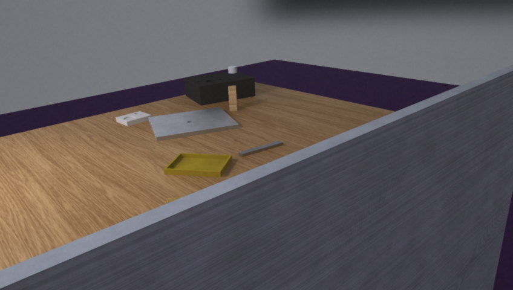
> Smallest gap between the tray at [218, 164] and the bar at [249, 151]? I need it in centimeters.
2.4
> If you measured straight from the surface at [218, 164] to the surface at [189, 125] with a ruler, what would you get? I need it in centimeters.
24.5
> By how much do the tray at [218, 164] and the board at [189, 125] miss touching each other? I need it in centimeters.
12.3
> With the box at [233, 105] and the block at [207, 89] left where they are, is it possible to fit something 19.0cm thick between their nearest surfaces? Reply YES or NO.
NO
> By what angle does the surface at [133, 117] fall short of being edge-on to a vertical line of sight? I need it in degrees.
88
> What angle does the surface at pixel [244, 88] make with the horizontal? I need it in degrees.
90
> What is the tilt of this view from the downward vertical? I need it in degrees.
69
